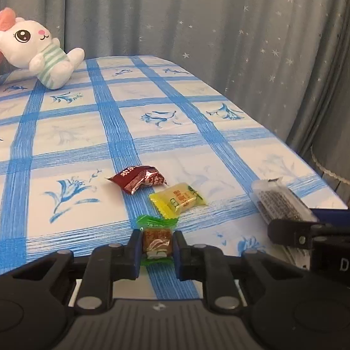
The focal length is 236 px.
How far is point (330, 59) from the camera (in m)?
0.82
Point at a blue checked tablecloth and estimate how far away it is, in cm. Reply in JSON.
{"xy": [64, 136], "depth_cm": 26.7}
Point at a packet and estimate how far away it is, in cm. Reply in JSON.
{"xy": [279, 199], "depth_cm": 17.6}
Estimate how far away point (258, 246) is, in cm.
17.6
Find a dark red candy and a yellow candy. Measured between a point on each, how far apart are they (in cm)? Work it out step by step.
Dark red candy: at (137, 178), depth ≈ 20.6 cm
Yellow candy: at (178, 197), depth ≈ 19.8 cm
Difference across the image ≈ 3.9 cm
Depth difference = 20.6 - 19.8 = 0.8 cm
Distance = √(difference across the image² + depth difference²) = √(3.9² + 0.8²) = 4.0 cm
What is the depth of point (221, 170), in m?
0.25
